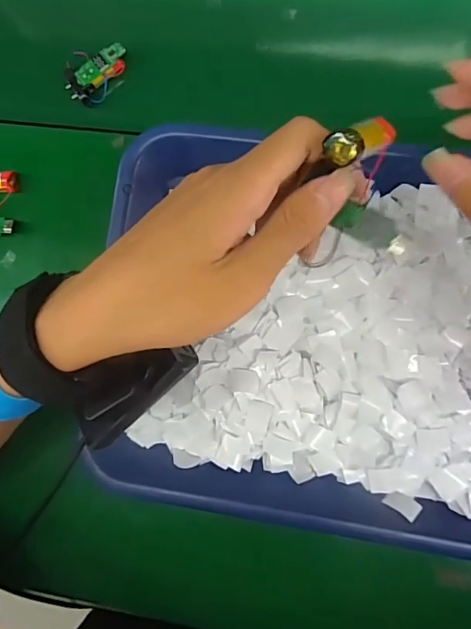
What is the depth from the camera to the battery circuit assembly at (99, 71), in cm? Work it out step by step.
Edges: (120, 43), (71, 99)
True span across the view ~ 5.9 cm
Apparent span = sqrt((120 - 71)**2 + (99 - 43)**2) = 74 px
Focal length ~ 460 px
Distance from the camera = focal length * true span / apparent span = 460 * 5.9 / 74 = 36.7 cm
